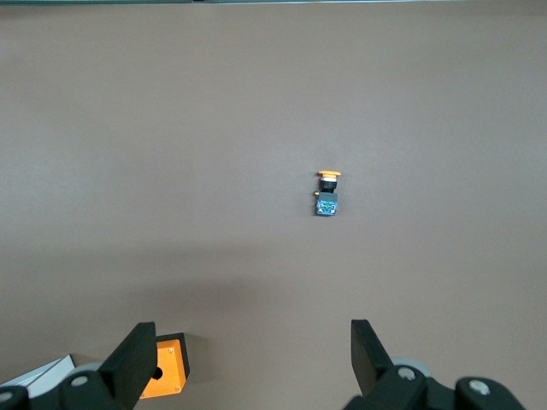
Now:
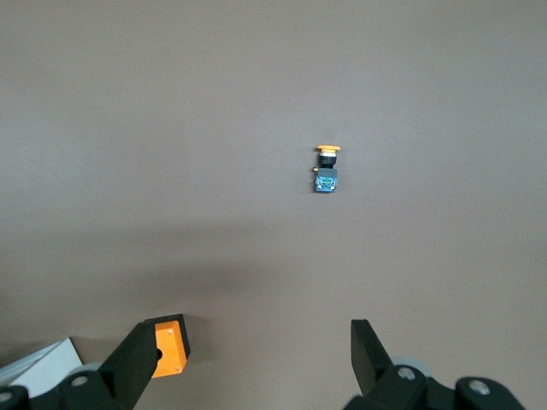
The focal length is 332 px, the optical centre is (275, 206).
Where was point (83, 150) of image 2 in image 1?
[93, 170]
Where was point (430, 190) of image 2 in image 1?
[427, 215]
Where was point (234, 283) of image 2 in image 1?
[235, 302]
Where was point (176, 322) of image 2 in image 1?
[177, 341]
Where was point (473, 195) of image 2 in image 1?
[468, 220]
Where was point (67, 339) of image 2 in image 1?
[67, 356]
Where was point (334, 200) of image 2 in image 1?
[334, 223]
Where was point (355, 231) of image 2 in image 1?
[354, 253]
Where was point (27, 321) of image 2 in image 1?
[29, 337]
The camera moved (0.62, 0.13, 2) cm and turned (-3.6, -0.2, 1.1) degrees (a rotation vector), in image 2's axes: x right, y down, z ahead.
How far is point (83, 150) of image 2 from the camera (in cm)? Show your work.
Match in image 1: (93, 170)
Lens distortion: small
Corrected for the turn = (93, 170) rotated by (3.6, 0.2, -1.1) degrees = (92, 152)
Shift in x = 92 - 83 = 9 px, too small to triangulate
Depth by eye ≈ 56.8 cm
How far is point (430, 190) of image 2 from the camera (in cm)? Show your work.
Match in image 1: (427, 215)
Lens distortion: small
Corrected for the turn = (427, 215) rotated by (3.6, 0.2, -1.1) degrees = (428, 191)
Shift in x = 428 - 430 = -2 px, too small to triangulate
Depth by eye ≈ 57.4 cm
